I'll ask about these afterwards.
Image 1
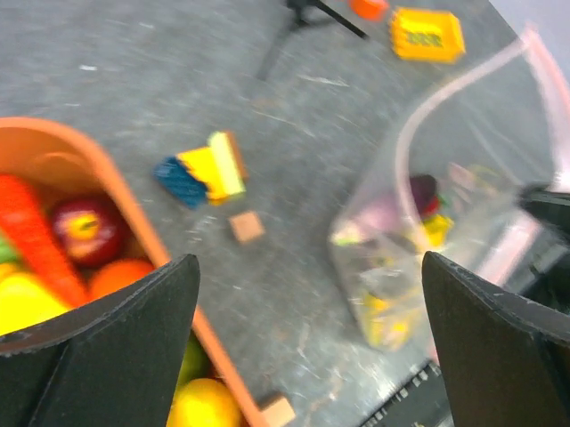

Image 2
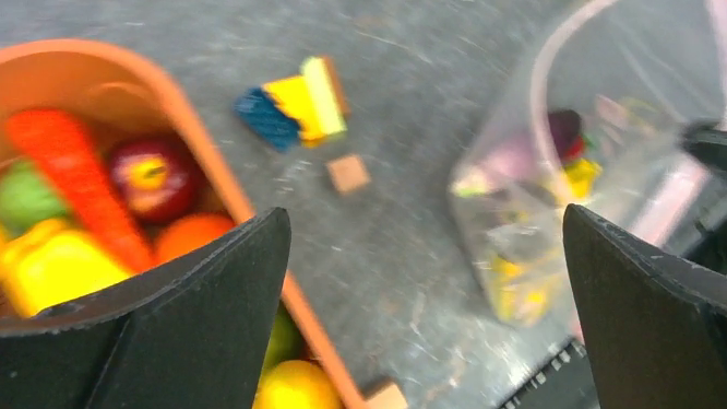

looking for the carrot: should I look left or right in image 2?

left

